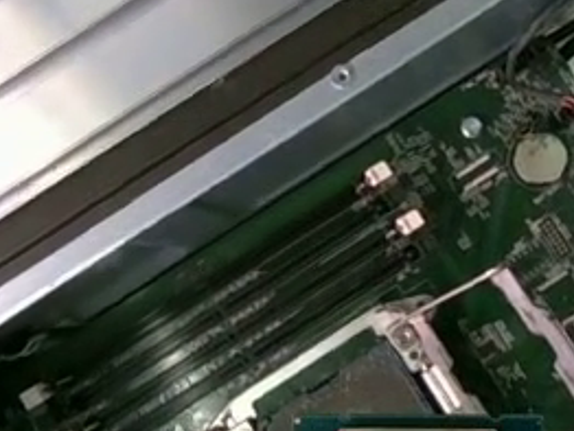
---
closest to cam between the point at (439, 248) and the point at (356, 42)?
the point at (356, 42)
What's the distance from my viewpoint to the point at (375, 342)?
around 12.6 inches
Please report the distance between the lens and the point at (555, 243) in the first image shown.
around 12.5 inches
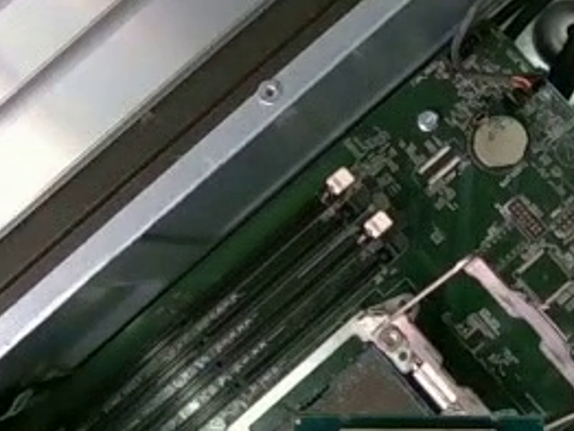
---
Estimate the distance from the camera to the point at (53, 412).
around 13.1 inches
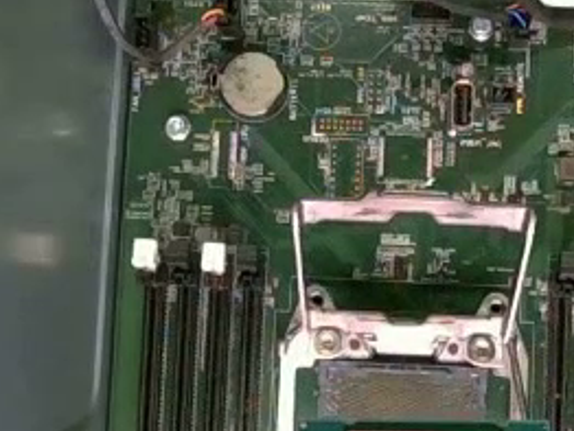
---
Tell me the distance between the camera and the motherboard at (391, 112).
around 10.6 inches
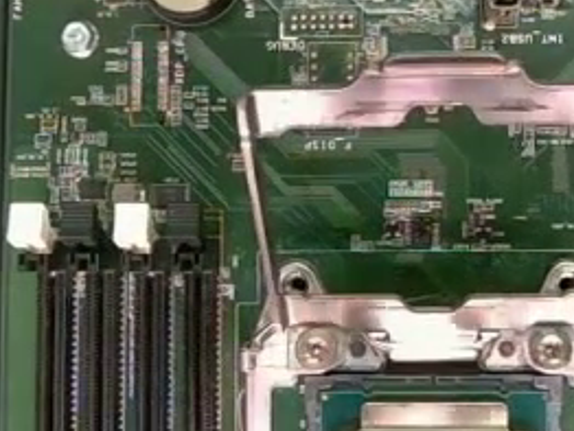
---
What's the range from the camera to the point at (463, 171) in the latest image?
around 7.0 inches
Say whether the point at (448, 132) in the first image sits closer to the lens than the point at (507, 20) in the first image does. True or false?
false
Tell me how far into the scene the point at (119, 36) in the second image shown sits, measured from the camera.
around 14.4 inches
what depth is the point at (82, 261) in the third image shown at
around 10.0 inches
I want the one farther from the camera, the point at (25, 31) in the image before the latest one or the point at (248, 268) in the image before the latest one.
the point at (248, 268) in the image before the latest one
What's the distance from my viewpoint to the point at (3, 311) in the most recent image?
around 7.3 inches
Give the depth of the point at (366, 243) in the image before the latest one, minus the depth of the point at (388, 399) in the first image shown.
-2.0 inches
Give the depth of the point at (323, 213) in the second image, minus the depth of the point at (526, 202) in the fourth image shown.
5.8 inches
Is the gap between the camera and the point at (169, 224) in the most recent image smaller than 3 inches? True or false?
false
